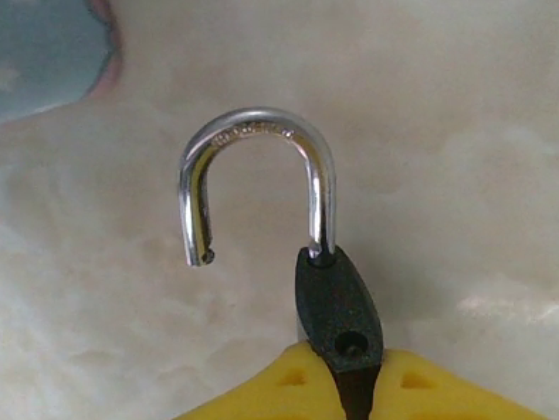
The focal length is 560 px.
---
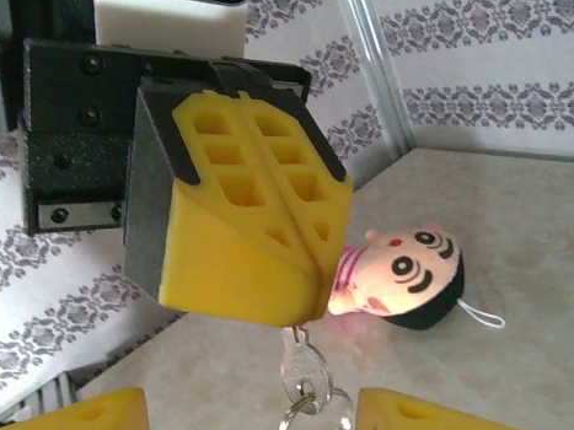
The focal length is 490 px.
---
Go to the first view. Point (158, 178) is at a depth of 141 mm.
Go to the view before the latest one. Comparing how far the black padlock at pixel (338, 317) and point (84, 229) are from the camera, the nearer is the black padlock at pixel (338, 317).
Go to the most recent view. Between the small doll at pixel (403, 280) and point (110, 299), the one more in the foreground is the small doll at pixel (403, 280).
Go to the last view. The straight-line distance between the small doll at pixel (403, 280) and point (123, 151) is 381 mm.
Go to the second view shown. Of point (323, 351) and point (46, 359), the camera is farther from point (46, 359).
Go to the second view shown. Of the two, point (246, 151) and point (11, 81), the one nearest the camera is point (246, 151).
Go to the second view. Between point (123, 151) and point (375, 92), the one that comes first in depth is point (123, 151).
